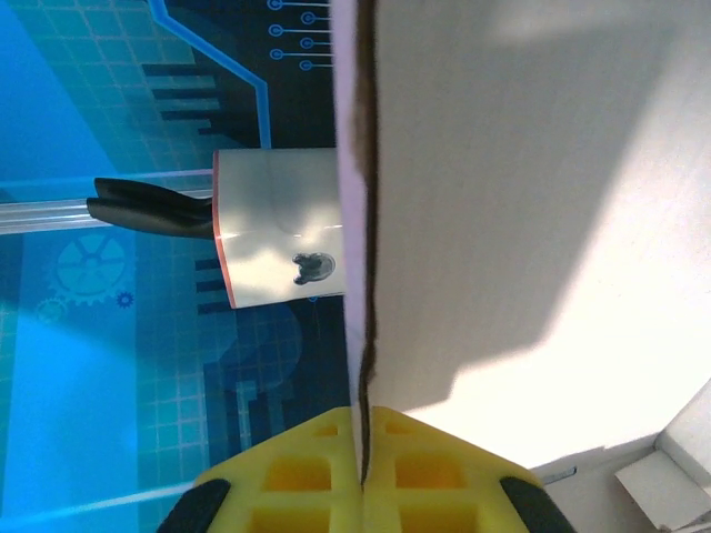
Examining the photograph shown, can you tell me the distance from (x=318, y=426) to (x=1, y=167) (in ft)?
2.752

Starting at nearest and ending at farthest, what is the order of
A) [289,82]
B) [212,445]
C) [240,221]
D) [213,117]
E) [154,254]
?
[240,221] < [289,82] < [213,117] < [212,445] < [154,254]

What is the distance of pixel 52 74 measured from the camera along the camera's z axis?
54.1cm

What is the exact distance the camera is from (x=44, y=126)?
618 millimetres

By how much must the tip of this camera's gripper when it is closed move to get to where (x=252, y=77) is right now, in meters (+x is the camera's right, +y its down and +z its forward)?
(-0.145, -0.302, 0.504)

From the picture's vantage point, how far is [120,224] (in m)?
0.416

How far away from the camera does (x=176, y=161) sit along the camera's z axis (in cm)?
74.2

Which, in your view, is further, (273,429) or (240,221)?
(273,429)

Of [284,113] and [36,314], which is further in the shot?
[36,314]

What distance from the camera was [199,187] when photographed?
826 millimetres

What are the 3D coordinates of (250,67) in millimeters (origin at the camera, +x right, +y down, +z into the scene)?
(-143, -274, 580)

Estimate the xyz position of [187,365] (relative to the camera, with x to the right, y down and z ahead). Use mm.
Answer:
(-295, 165, 753)

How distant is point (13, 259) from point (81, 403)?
29.3 centimetres

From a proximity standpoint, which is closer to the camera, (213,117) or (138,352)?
(213,117)

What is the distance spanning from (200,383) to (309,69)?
1.758ft

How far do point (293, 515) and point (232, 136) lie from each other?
719 mm

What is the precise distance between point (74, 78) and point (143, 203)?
277 millimetres

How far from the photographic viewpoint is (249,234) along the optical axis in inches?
14.91

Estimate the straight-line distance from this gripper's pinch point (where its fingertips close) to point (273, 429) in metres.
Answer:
0.704

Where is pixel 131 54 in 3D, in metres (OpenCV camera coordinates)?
(-0.280, -0.268, 0.534)

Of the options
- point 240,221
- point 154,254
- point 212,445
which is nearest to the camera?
point 240,221

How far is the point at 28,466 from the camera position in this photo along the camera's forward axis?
2.189 feet

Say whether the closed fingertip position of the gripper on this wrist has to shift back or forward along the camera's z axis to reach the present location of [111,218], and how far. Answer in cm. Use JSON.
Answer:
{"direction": "forward", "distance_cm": 31.4}

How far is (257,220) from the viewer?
1.246 ft

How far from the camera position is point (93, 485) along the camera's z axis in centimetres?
67.2

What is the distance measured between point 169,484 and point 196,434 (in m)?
0.082

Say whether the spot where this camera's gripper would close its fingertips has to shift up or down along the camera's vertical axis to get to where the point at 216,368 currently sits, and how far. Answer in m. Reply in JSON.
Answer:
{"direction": "down", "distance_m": 0.135}
